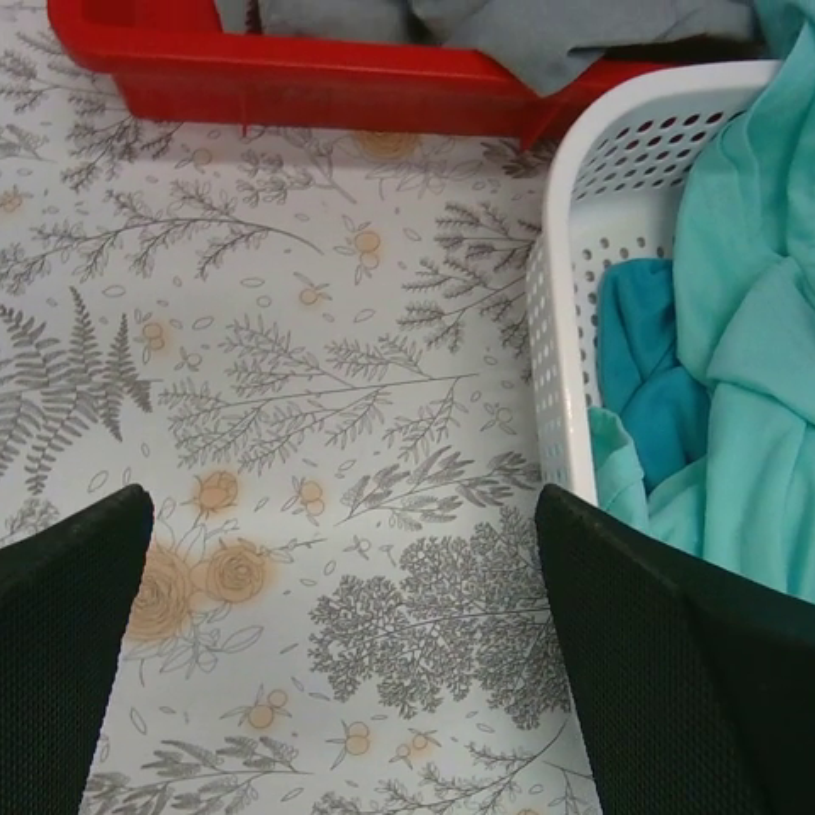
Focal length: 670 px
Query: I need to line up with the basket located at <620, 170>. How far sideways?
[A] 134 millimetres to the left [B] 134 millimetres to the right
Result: B
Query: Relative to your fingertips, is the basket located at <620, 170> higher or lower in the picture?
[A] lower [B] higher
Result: B
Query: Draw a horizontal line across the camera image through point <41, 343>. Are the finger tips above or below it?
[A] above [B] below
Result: B
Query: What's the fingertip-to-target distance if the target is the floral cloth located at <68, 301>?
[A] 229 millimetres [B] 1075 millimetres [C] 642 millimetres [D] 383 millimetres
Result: A
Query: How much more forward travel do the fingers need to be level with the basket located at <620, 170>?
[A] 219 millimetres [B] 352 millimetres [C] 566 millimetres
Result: A
